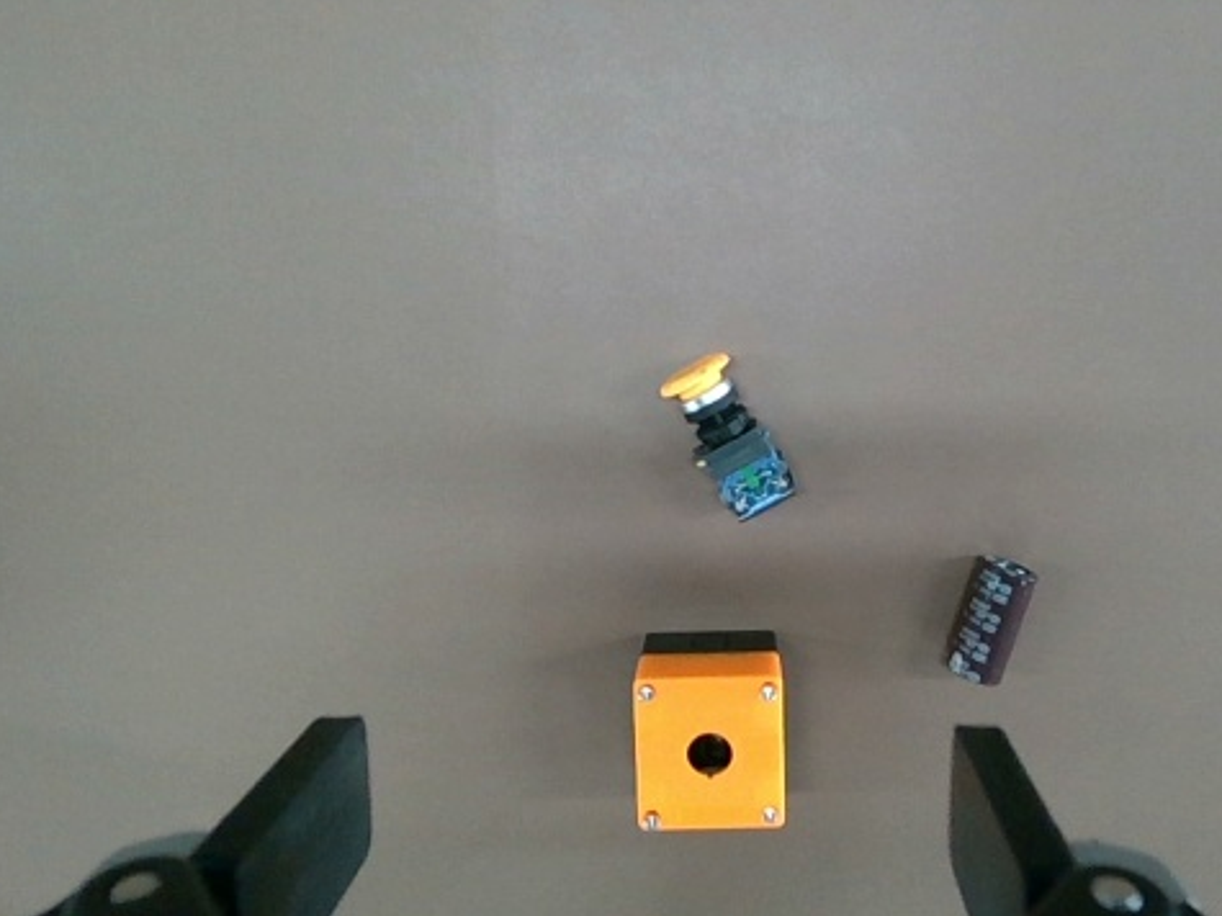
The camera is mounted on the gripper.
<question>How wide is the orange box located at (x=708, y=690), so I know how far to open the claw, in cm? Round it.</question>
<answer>7 cm.</answer>
